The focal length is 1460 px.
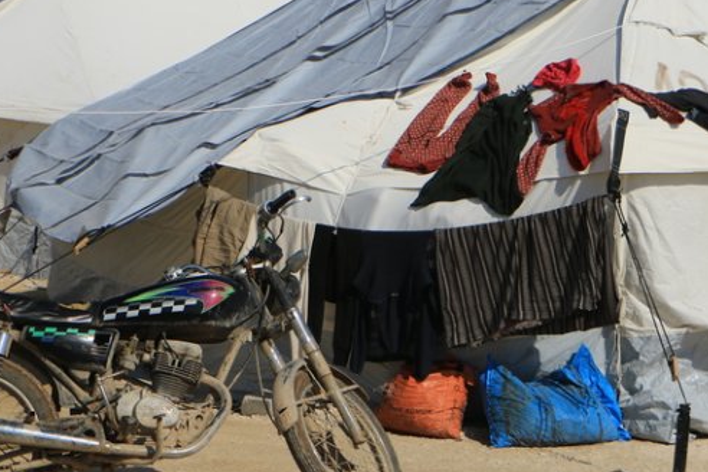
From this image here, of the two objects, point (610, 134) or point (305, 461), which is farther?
point (610, 134)

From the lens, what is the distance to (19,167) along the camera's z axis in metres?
11.8

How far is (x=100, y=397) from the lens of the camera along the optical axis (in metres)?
5.72

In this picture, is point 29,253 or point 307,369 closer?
point 307,369

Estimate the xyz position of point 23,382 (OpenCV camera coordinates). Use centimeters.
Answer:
(-126, 56, 565)

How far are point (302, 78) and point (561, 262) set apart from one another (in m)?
3.45

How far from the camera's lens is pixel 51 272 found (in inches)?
510

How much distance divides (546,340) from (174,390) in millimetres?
3115

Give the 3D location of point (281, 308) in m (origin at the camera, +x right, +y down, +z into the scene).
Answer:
(-0.29, 0.30, 5.97)

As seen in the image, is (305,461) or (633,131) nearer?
(305,461)

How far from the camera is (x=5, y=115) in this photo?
624 inches

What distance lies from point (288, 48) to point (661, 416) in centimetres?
520

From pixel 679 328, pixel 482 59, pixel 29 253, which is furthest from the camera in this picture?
pixel 29 253

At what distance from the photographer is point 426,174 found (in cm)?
893

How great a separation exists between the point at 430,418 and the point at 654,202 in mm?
1731

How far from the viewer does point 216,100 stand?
11.0m

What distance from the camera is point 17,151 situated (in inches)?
560

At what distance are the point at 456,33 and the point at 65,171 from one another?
317cm

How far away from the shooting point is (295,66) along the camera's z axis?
11214 mm

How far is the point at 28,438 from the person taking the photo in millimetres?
5545

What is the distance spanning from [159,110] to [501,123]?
3753mm

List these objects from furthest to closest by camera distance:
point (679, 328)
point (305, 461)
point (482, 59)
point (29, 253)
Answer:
1. point (29, 253)
2. point (482, 59)
3. point (679, 328)
4. point (305, 461)

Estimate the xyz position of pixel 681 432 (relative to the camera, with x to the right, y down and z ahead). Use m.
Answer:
(1.57, 0.94, 6.98)
